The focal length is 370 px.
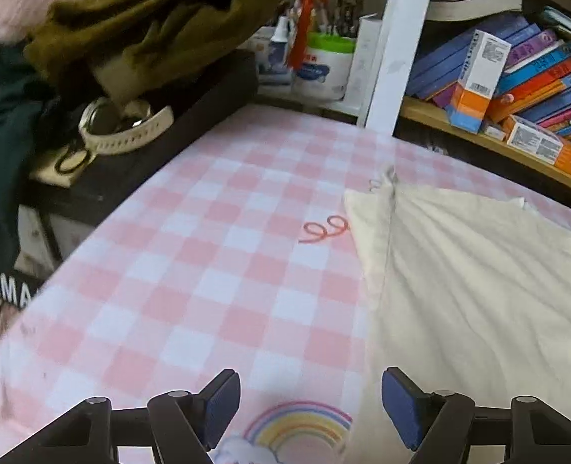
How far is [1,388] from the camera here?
152 mm

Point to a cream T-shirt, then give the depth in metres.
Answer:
[511,301], 0.255 metres

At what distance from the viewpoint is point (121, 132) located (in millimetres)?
308

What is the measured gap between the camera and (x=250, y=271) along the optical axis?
0.822ft

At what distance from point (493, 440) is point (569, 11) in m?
0.617

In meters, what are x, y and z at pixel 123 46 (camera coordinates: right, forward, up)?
(-0.152, 0.292, 0.177)

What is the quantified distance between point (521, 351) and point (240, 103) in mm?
447

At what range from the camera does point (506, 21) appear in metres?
0.414

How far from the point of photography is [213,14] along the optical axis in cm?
32.3

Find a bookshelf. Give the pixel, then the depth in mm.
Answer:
[562, 89], 424 mm

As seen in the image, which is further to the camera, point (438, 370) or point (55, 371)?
point (438, 370)

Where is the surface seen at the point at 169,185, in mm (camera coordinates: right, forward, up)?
(-104, 322, 44)

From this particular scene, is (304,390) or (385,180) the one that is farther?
(385,180)

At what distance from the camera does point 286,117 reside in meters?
0.483

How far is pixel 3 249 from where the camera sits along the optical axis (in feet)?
0.963

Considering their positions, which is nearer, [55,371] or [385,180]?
[55,371]

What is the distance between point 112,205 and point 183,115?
0.123m

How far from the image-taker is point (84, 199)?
29.3 cm

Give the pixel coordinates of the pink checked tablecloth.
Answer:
(210, 266)

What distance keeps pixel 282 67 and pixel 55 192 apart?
1.337 feet
